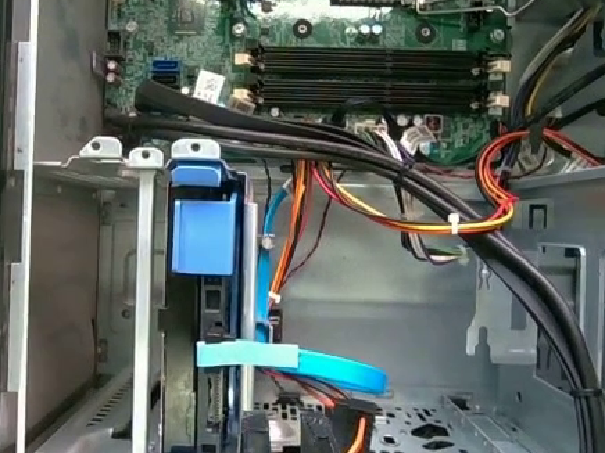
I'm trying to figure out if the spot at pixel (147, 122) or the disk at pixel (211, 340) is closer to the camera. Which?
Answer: disk at pixel (211, 340)
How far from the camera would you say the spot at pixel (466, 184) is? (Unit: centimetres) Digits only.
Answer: 34.5
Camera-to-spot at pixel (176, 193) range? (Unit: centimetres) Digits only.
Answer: 19.7
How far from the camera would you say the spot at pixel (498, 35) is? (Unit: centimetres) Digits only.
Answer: 34.4
